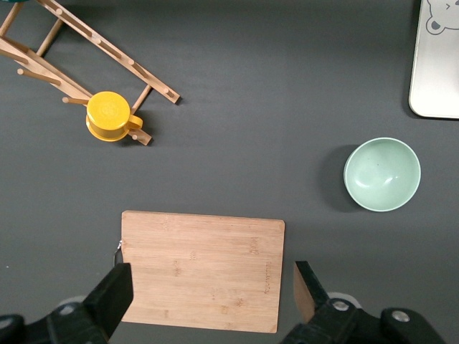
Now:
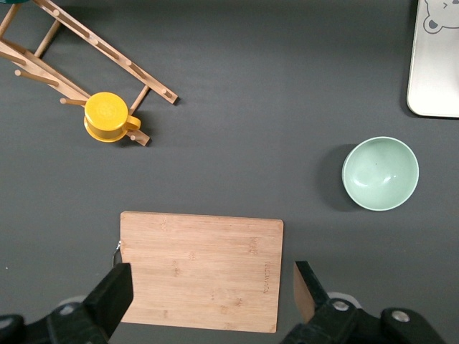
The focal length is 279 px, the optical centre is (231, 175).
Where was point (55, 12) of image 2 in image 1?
[58, 11]
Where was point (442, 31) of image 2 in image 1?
[444, 32]
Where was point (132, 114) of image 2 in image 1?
[134, 113]
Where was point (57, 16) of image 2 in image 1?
[59, 14]
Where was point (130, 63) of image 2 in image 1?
[133, 62]
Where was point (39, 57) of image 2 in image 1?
[41, 56]
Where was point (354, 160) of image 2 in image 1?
[356, 160]
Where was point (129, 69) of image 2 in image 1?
[131, 68]
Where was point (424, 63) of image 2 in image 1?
[426, 64]
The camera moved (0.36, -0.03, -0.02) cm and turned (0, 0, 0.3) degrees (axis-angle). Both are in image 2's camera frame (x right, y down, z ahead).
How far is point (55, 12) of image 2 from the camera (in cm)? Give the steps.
Same point in image 1: (58, 11)
Lens distortion: small
Without the rotation = (58, 11) rotated by (0, 0, -0.3) degrees = (57, 12)
Disparity in x = 57 − 55 = 2 px, too small to triangulate
Depth ≈ 44.3 cm
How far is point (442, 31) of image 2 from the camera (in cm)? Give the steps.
Same point in image 1: (444, 32)
Lens distortion: small
Without the rotation = (444, 32) rotated by (0, 0, -0.3) degrees = (443, 31)
Disparity in x = 443 − 442 = 1 px, too small to triangulate
Depth ≈ 52.3 cm
